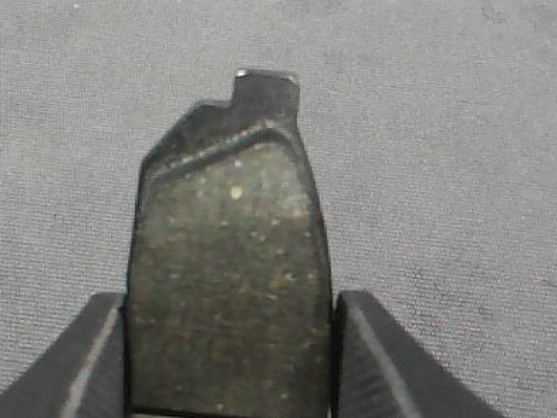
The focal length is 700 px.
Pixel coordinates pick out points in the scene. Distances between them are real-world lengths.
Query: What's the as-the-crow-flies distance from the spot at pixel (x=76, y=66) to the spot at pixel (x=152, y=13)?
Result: 0.064 metres
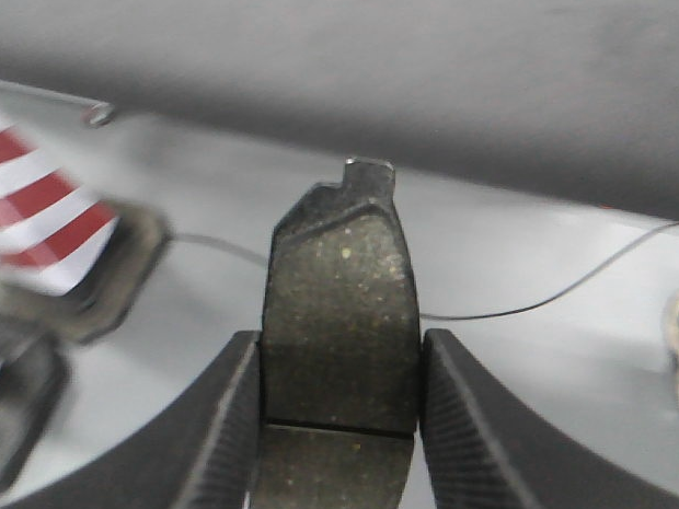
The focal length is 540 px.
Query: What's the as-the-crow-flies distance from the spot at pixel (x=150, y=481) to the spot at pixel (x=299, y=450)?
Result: 0.053 metres
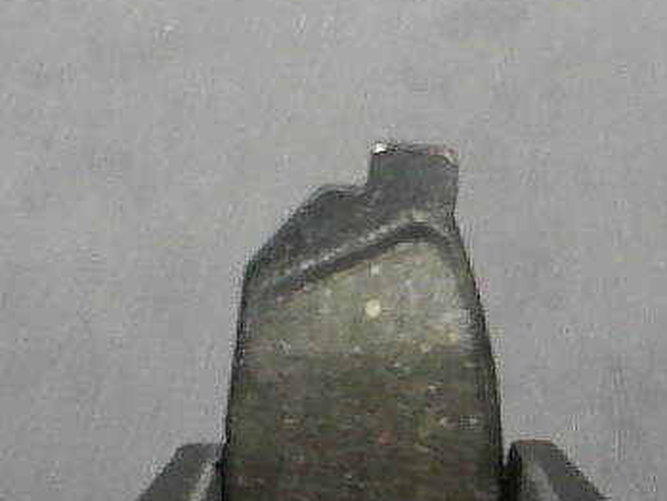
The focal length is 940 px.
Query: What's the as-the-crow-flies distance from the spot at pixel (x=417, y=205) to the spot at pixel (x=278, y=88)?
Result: 0.353 metres
